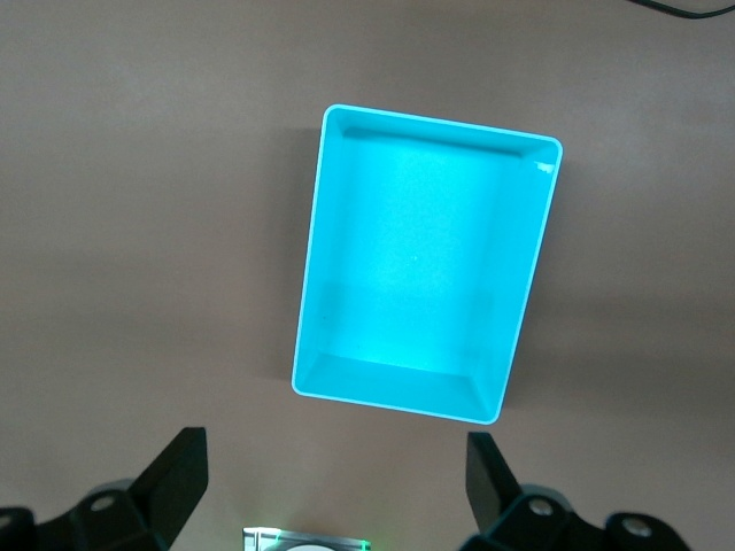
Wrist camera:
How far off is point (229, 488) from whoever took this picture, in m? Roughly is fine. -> Roughly 0.67 m.
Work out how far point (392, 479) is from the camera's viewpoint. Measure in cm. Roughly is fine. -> I'd estimate 65 cm.
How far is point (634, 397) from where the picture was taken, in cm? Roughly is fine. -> The depth is 60 cm.
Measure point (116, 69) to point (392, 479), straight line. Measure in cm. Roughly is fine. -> The distance is about 66 cm.
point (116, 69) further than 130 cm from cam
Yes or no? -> no
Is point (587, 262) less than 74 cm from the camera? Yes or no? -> yes
